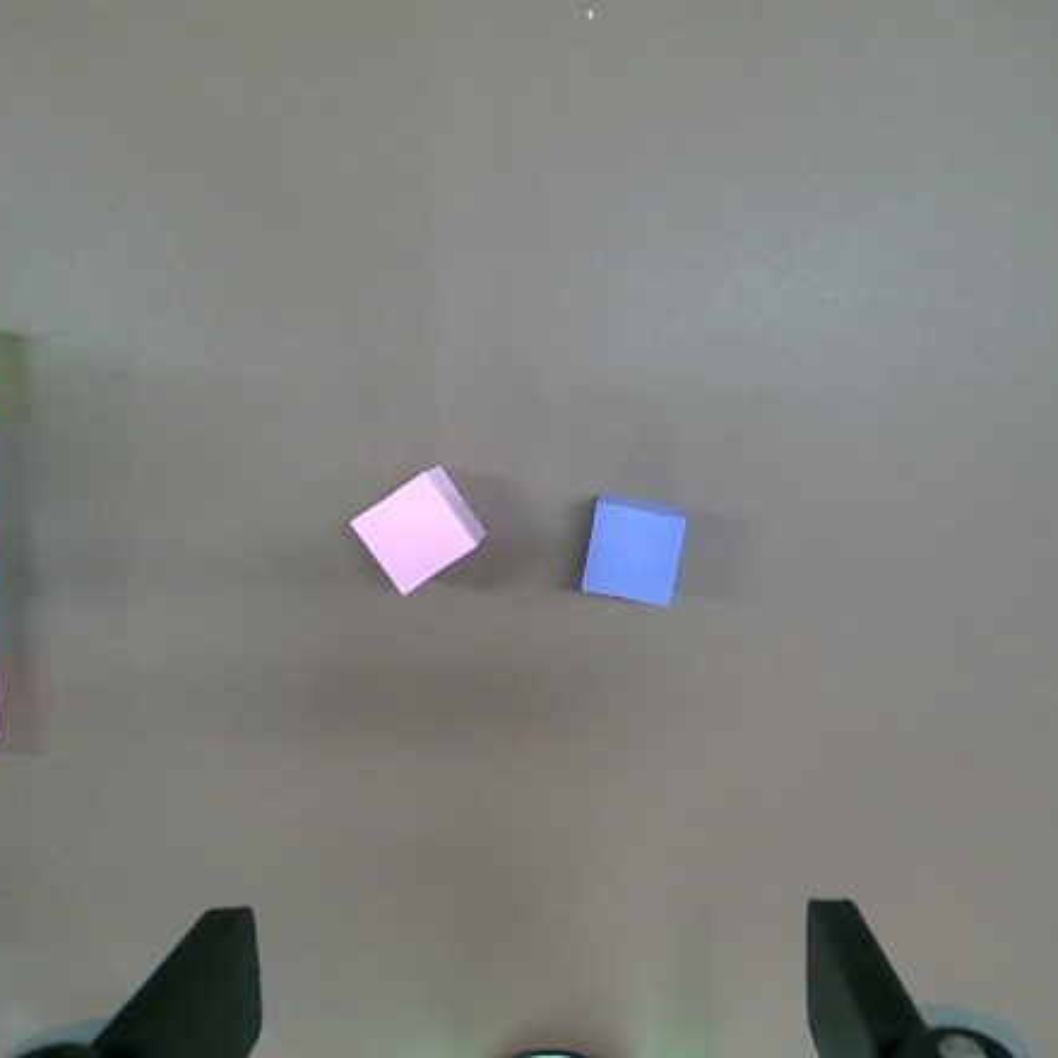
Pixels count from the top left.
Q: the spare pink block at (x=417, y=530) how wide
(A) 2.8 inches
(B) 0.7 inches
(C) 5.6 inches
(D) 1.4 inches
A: A
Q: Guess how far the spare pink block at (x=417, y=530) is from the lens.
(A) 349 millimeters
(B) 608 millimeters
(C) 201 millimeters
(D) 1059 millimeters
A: B
